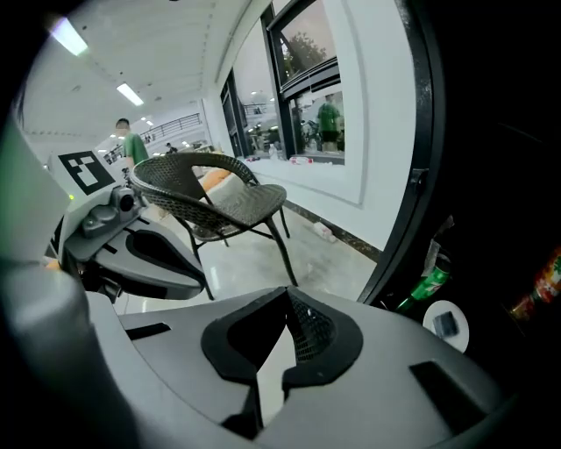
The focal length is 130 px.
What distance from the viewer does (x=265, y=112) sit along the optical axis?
142.9cm

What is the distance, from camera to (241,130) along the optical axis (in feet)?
7.090

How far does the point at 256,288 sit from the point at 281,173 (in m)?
0.832

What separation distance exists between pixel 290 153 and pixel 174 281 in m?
1.408

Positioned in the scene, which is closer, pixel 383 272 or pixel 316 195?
pixel 383 272

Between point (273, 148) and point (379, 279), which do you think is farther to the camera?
point (273, 148)

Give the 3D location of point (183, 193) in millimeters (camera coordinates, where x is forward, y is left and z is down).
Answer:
(477, 442, -126)

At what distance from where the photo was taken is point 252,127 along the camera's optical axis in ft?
6.192

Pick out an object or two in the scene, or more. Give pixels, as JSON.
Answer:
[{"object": "green bottle", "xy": [427, 285]}]

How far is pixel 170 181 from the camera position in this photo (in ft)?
1.378

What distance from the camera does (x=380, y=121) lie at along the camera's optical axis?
327mm

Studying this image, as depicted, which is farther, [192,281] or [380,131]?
[380,131]

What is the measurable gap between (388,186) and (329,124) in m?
0.823

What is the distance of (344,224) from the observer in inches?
27.28

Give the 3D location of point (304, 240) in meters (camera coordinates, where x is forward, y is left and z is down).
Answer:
(0.822, -0.109, 0.112)

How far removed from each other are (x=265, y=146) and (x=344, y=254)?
1875 mm

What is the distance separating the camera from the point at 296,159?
3.293 feet

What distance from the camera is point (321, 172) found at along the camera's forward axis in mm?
738
